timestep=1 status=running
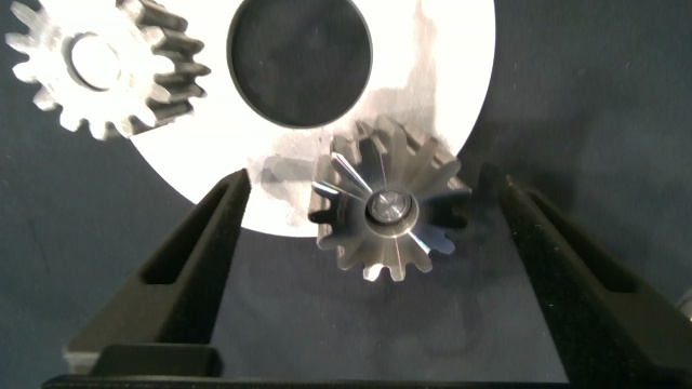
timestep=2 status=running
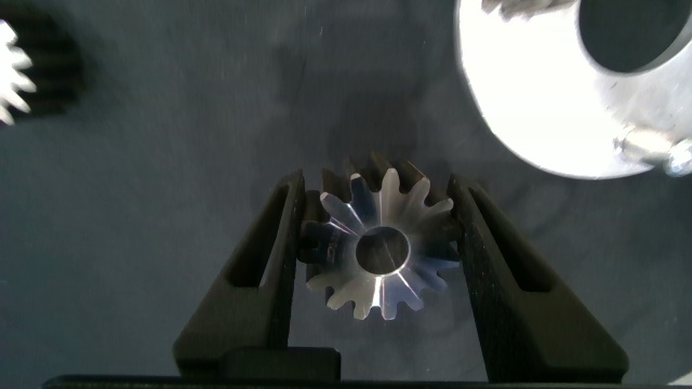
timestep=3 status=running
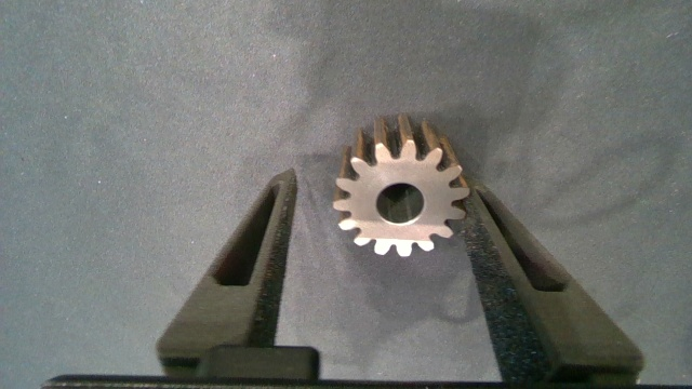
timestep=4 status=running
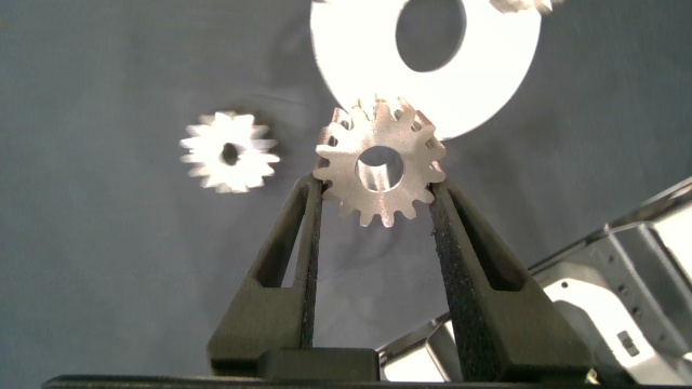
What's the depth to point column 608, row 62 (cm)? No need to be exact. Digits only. 24
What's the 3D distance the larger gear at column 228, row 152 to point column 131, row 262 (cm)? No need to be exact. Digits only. 12
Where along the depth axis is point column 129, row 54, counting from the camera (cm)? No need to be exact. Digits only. 21
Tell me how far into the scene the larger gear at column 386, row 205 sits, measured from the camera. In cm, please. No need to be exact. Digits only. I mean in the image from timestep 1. 12
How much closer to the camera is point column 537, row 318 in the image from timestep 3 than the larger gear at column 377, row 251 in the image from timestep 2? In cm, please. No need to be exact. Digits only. 4
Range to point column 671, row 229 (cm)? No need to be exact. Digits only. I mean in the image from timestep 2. 17
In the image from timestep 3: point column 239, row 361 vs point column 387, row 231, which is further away point column 387, row 231
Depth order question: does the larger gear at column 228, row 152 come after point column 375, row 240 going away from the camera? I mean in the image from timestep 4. No
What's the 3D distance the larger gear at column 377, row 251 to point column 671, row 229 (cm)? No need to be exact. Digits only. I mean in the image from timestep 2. 17
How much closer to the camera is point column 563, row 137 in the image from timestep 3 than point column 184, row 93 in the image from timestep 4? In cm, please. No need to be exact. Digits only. 9
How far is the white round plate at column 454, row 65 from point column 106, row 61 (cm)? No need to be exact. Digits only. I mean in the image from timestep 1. 11
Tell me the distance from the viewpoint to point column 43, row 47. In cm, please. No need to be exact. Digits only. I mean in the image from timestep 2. 13
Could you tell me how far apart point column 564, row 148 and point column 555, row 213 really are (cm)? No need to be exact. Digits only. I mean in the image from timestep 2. 3
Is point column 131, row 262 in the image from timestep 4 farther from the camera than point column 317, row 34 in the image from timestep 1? Yes
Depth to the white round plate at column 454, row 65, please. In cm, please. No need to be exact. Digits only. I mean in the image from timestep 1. 13
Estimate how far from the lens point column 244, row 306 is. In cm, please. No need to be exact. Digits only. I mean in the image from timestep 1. 16
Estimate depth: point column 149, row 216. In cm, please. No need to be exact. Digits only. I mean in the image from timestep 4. 25
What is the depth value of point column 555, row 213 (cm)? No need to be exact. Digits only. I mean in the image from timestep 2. 17
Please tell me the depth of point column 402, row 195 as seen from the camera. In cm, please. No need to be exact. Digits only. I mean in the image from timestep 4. 12
